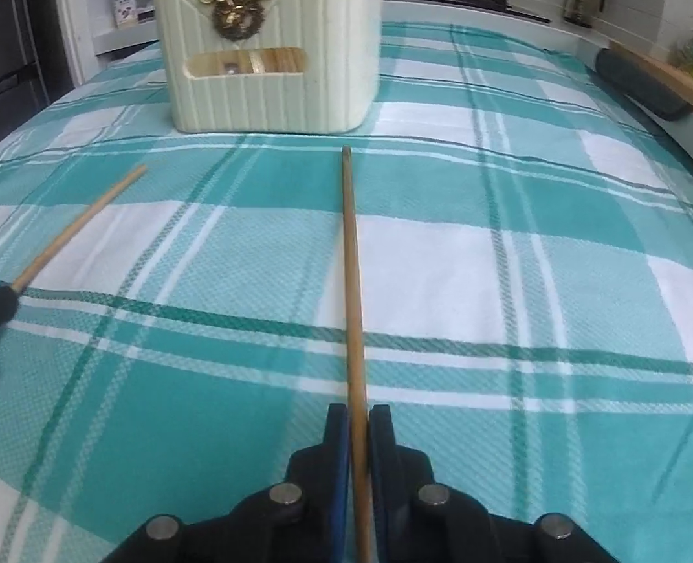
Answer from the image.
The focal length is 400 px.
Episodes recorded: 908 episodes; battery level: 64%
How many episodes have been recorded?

908 episodes

Distance from the surface at <571, 263> to the surface at <670, 298>? Answer in a sentence.

The actual distance between the surface at <670, 298> and the surface at <571, 263> is close to 0.066 meters.

Find the distance between the surface at <592, 81> and the camera. Answer in a sentence.

The camera sees the surface at <592, 81> at a depth of 0.501 meters.

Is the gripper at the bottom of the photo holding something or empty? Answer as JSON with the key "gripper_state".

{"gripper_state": "holding something"}

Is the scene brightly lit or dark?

Brightly lit

Figure out whether the surface at <363, 492> or the surface at <572, 96> is nearer the camera. Answer in a sentence.

Between the surface at <572, 96> and the surface at <363, 492>, the one more in the foreground is the surface at <363, 492>.

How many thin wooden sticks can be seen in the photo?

Two sticks

Which is the more distant of the surface at <286, 545> and the holder at <272, 55>? Answer in a sentence.

For the surface at <286, 545> versus the holder at <272, 55>, the deeper object is the holder at <272, 55>.

